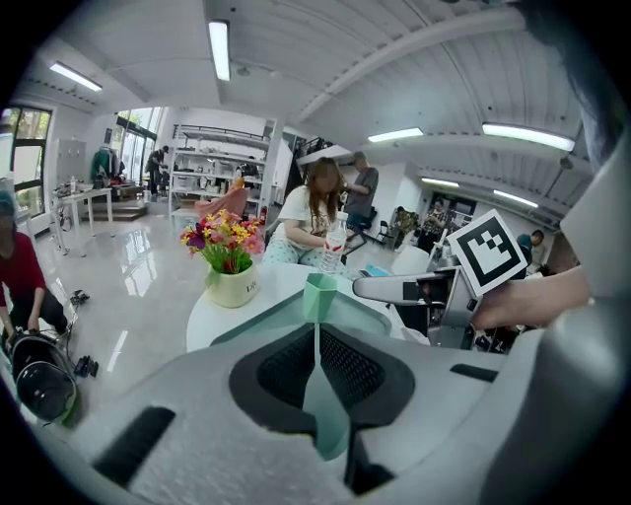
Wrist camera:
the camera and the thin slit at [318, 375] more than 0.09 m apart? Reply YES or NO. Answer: YES
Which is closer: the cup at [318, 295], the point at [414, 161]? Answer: The cup at [318, 295]
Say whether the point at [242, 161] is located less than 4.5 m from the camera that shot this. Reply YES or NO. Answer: YES
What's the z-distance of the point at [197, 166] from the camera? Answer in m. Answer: Approximately 2.309 m
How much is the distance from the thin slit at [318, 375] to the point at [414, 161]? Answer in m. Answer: Approximately 5.138 m
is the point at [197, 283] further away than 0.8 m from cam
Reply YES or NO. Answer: YES
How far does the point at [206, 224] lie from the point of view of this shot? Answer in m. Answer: Approximately 0.214 m
